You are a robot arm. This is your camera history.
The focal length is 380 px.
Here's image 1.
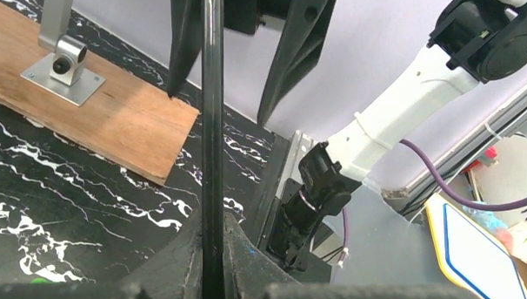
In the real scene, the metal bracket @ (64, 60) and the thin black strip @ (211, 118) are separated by 0.541 m, point to point.
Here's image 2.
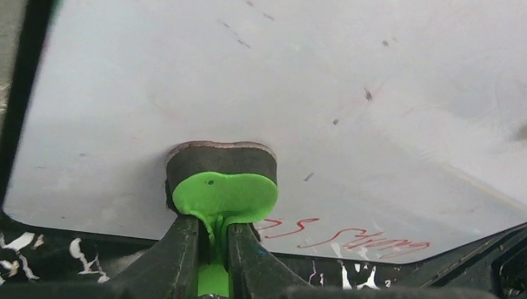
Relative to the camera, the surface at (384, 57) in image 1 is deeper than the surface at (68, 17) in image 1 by 0.246 m.
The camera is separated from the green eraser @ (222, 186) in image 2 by 0.119 m.
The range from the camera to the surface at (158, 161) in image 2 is 0.130 m.
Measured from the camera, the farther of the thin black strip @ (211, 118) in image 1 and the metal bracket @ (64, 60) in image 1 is the metal bracket.
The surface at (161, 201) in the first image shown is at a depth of 0.528 m.
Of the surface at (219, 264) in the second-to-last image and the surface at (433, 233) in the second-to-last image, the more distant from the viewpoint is the surface at (433, 233) in the second-to-last image.
